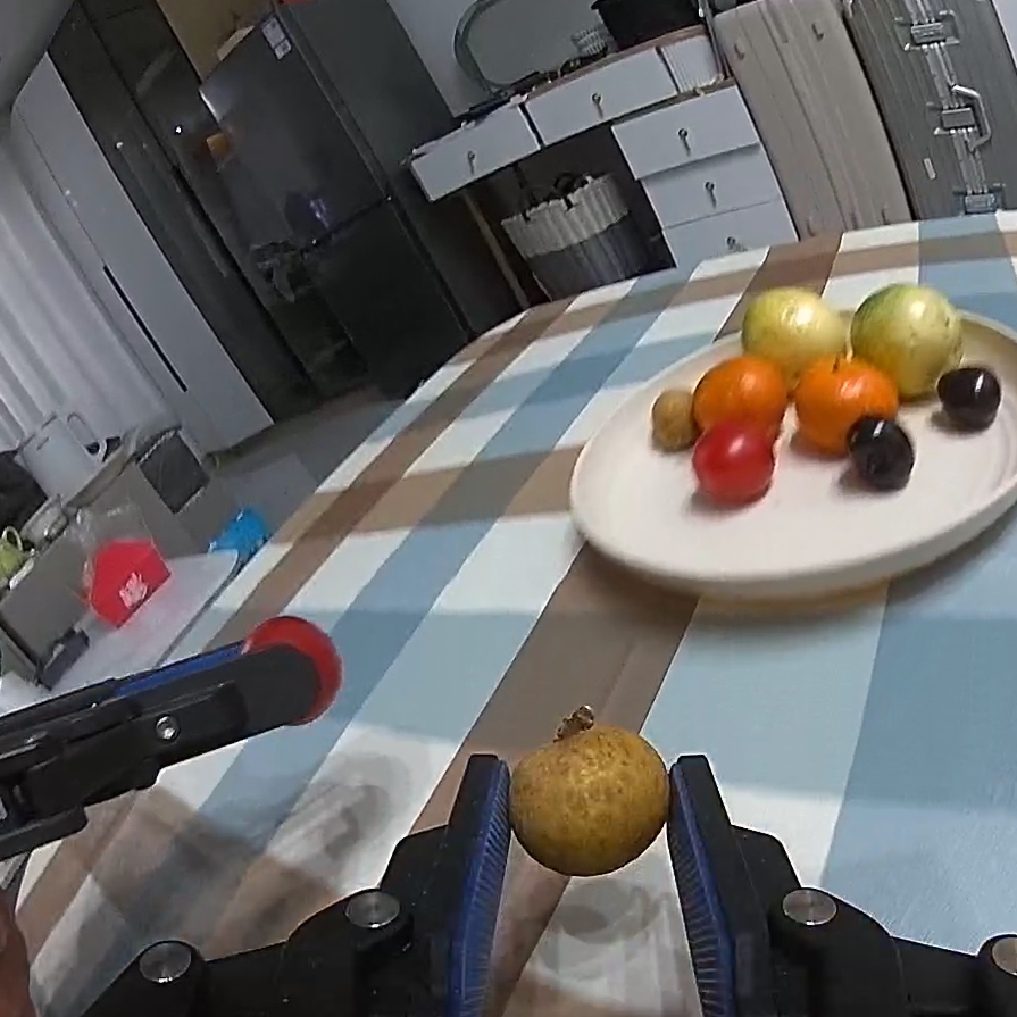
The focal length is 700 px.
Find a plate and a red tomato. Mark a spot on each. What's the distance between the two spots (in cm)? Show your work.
Plate: at (820, 536), depth ≈ 23.4 cm
Red tomato: at (732, 459), depth ≈ 25.2 cm
Difference in the image plane ≈ 4.1 cm
Depth difference = 25.2 - 23.4 = 1.8 cm
Straight-line distance = sqrt(difference in the image plane^2 + depth difference^2) = sqrt(4.1^2 + 1.8^2) = 4.5 cm
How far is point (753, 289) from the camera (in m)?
0.463
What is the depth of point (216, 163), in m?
2.006
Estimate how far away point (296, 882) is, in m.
0.220
